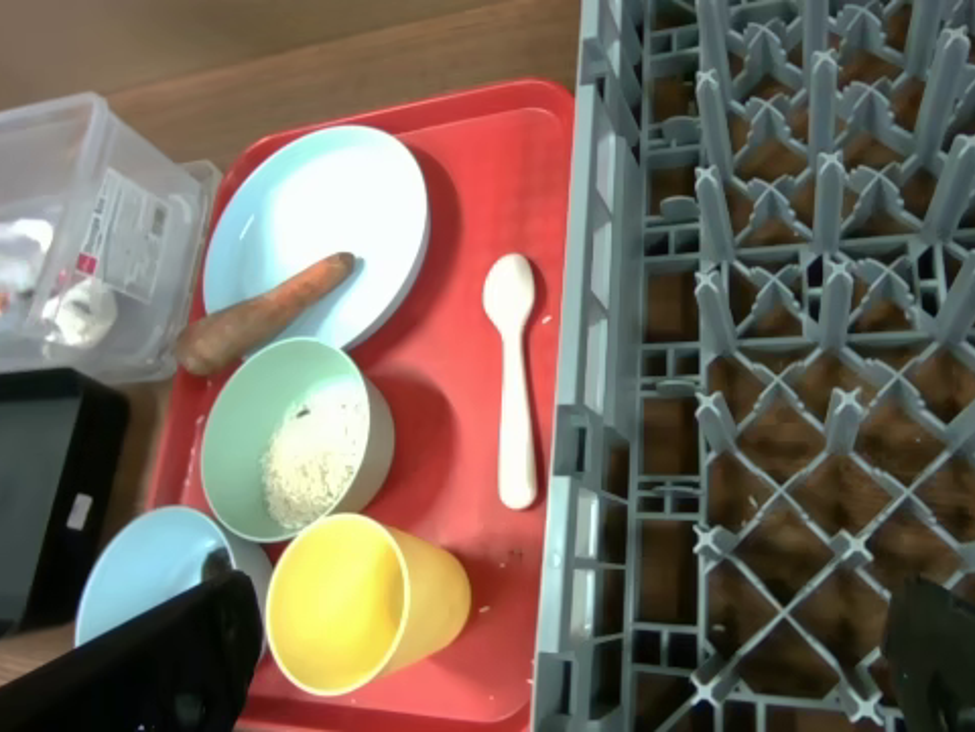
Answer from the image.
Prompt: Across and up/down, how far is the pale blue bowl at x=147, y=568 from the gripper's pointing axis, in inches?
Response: 10.4 in left, then 8.3 in down

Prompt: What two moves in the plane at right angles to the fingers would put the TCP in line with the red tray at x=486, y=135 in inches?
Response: 2.5 in left, then 1.0 in up

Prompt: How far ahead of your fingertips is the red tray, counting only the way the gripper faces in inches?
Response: 16.1 in

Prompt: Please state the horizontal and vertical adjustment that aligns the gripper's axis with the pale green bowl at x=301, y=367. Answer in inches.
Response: 6.7 in left, then 3.9 in down

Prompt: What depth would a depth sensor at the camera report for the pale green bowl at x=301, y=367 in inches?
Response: 16.0 in

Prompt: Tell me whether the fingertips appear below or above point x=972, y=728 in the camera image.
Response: above

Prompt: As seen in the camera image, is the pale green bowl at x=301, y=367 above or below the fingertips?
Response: above

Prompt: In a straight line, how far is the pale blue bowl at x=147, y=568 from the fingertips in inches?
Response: 16.3 in

